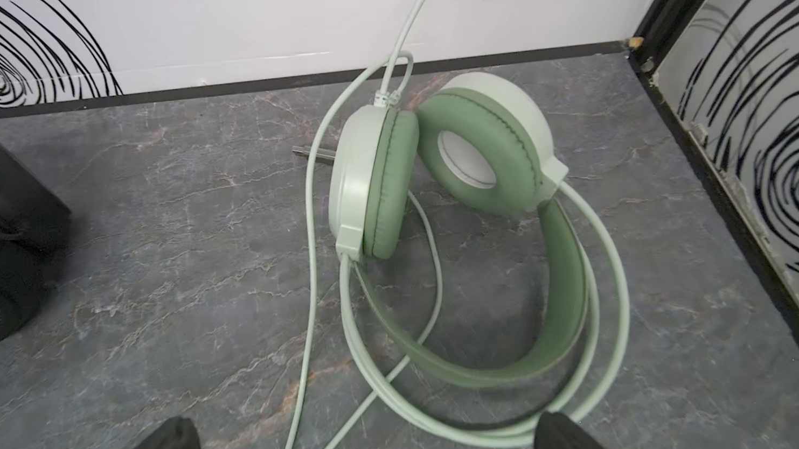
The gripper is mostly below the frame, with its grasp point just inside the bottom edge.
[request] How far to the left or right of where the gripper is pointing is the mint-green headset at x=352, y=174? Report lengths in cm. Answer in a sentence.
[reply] Laterally, the mint-green headset at x=352, y=174 lies away from the gripper tips by 0.5 cm left.
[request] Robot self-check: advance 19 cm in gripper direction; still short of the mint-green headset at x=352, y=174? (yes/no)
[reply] no
